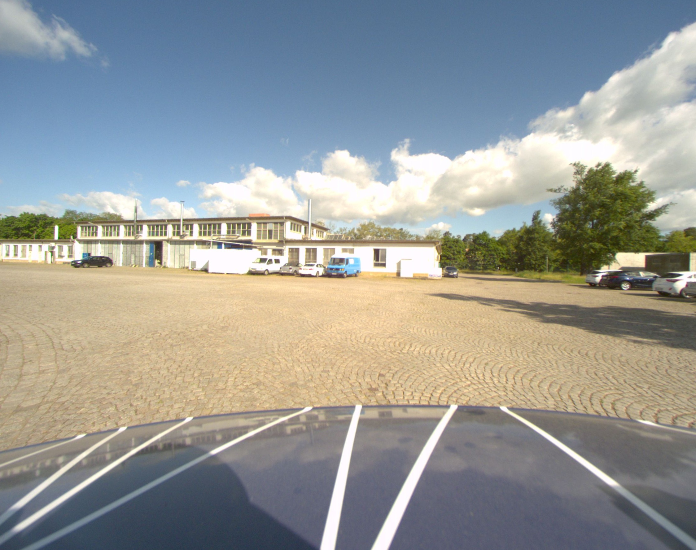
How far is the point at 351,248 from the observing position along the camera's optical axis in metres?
33.8

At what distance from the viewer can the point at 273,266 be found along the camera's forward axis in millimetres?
30672

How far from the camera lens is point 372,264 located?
3342 cm

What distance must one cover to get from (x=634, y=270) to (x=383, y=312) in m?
59.5

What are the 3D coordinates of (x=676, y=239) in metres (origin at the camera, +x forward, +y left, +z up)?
(60.78, -74.73, 7.94)

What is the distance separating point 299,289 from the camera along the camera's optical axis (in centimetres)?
1622

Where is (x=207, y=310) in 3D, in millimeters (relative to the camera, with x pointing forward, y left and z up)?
(9107, 4385, -1106)

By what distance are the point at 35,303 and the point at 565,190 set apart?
58866 mm

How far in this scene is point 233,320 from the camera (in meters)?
7.58

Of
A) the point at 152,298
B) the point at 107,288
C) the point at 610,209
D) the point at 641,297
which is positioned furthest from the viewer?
the point at 610,209

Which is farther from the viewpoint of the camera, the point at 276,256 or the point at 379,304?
the point at 276,256

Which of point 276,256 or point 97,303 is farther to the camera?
point 276,256

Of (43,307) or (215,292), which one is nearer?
(43,307)

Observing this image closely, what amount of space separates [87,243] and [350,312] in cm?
6033

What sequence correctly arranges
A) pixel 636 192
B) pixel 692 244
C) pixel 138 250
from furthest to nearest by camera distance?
pixel 692 244
pixel 138 250
pixel 636 192

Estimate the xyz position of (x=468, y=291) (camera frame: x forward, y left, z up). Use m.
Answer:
(19.35, -8.41, -1.17)

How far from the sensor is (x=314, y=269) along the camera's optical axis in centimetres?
2769

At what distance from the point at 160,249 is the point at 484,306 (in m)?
51.8

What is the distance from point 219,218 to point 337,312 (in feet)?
120

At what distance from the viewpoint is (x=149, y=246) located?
45.0 metres

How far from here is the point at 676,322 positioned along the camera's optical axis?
9.52m

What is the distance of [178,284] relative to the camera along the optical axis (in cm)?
1784

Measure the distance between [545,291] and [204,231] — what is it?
1653 inches
